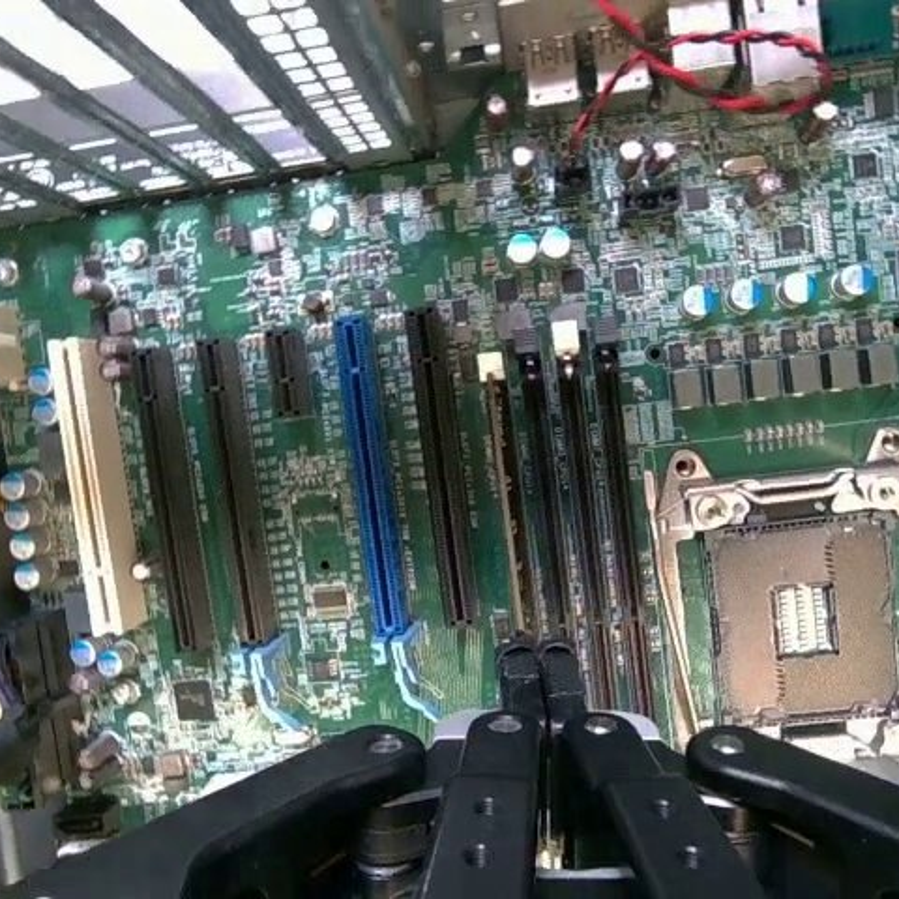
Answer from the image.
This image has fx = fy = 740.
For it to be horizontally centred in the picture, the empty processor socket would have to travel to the left.
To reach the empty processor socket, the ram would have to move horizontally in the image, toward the right.
